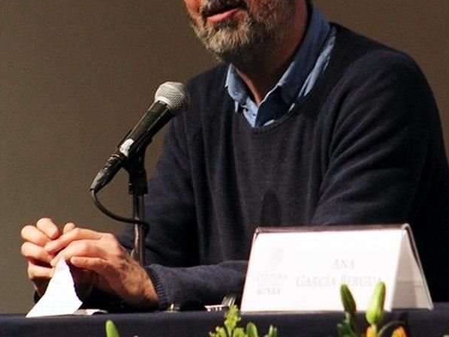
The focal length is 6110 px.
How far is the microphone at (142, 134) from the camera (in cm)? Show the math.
Edge pixels: (174, 81), (96, 193)
True size across the view ≈ 21.2 cm
Size in pixels = √((174 - 96)² + (193 - 81)²) = 136 px
Depth = focal length × true size / size in pixels = 6110 × 21.2 / 136 = 952.4 cm
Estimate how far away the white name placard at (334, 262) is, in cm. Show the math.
Edge pixels: (246, 272), (422, 267)
True size across the view ≈ 25.9 cm
Size in pixels = √((422 - 246)² + (272 - 267)²) = 176 px
Depth = focal length × true size / size in pixels = 6110 × 25.9 / 176 = 899.1 cm
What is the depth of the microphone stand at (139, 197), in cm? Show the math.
Edge pixels: (138, 152), (141, 264)
True size across the view ≈ 17.5 cm
Size in pixels = √((141 - 138)² + (264 - 152)²) = 112 px
Depth = focal length × true size / size in pixels = 6110 × 17.5 / 112 = 954.7 cm
